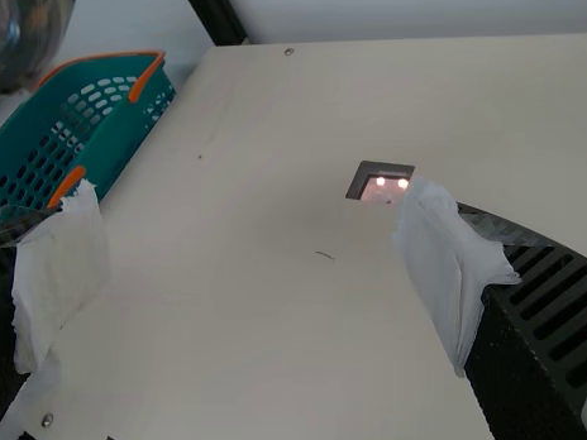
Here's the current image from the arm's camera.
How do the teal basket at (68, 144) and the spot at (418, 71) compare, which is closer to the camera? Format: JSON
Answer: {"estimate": "spot at (418, 71)"}
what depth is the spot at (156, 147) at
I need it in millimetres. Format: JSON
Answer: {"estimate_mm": 718}
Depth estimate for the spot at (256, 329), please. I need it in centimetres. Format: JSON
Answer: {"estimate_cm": 48.4}
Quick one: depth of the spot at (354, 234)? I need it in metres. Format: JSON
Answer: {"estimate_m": 0.501}
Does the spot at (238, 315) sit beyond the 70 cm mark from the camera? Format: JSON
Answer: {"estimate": false}
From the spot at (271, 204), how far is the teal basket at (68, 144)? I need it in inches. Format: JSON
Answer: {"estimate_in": 20.7}
